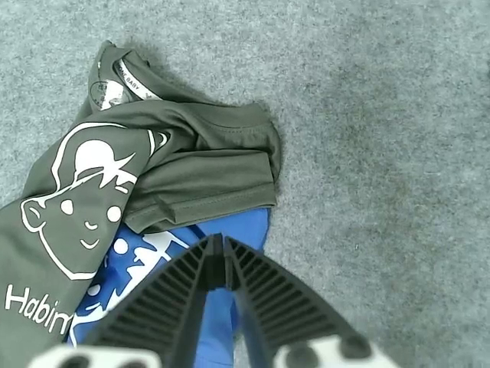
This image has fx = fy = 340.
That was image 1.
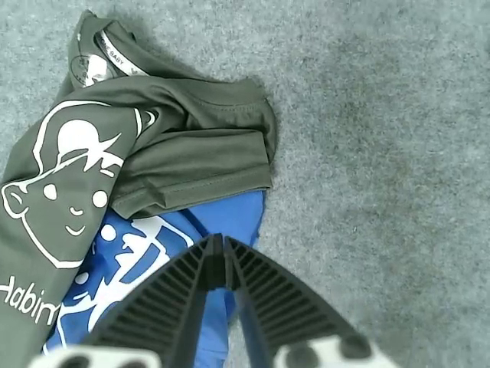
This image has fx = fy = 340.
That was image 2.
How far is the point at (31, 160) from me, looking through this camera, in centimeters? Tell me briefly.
That's 26.7 centimetres.
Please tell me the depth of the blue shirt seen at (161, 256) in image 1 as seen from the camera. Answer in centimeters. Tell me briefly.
Its depth is about 23.6 centimetres.
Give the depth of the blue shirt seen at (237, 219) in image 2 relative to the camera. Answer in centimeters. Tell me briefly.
Roughly 25.0 centimetres.
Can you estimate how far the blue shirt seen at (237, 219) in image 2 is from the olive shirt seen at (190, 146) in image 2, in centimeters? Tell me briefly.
Estimated: 6.3 centimetres.
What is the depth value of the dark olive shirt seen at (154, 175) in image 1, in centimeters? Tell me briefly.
Approximately 26.1 centimetres.
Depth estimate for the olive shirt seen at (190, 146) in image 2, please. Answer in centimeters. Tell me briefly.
It's roughly 24.7 centimetres from the lens.
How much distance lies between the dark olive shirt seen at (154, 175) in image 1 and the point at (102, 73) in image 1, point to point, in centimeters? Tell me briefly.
Roughly 9.1 centimetres.
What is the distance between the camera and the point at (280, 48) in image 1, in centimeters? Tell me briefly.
That's 29.3 centimetres.
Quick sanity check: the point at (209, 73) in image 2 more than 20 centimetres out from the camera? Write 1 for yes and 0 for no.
1
